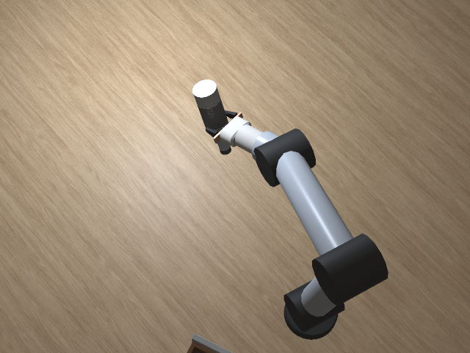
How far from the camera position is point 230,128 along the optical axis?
196.6 cm

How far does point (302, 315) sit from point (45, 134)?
0.895 m

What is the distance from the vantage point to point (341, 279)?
4.963 feet

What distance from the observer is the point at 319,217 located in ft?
5.411

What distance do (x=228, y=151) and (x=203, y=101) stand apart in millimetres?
208

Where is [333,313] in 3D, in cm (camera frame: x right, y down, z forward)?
(23.5, 32.8, 191.4)

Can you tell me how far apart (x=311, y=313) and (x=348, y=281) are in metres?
0.382

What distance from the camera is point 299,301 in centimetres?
188.9

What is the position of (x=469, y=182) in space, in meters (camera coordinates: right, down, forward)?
(0.644, 0.015, 2.194)

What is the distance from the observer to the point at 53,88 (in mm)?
2308

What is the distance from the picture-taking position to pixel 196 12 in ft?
7.982

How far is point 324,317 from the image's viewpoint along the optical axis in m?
1.906

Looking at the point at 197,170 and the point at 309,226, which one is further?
the point at 197,170

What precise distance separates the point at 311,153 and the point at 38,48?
3.187 ft

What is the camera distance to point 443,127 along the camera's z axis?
2269mm

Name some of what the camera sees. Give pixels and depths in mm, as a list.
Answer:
- bottle (211, 109): 1953 mm

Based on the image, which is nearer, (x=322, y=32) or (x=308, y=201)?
(x=308, y=201)

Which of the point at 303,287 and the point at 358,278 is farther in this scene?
the point at 303,287
